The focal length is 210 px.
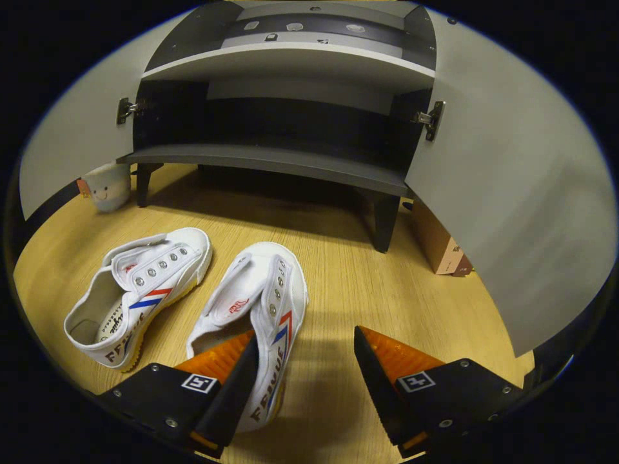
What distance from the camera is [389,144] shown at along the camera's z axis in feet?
1.299

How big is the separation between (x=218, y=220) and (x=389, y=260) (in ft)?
0.984

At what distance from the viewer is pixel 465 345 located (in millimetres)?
187

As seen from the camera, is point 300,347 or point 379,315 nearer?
point 300,347

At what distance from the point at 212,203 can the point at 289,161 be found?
214 mm

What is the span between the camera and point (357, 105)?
1.327ft

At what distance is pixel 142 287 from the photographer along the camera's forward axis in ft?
0.464

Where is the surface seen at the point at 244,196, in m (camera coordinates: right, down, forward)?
(-0.137, -0.085, 0.418)

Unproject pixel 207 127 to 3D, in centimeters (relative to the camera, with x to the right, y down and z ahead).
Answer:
(-27.6, -32.8, 44.8)

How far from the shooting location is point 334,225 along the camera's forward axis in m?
0.382

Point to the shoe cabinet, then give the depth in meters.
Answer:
(281, 158), 0.251 meters

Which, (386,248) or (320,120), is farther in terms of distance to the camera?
(320,120)

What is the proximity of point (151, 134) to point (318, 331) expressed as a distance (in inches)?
19.61

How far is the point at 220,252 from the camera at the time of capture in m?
0.274

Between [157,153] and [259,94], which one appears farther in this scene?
[259,94]

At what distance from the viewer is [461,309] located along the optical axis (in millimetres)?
247

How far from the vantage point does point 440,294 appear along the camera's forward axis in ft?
0.887

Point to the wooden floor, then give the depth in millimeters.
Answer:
(345,270), 288 millimeters

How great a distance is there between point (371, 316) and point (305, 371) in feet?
0.366
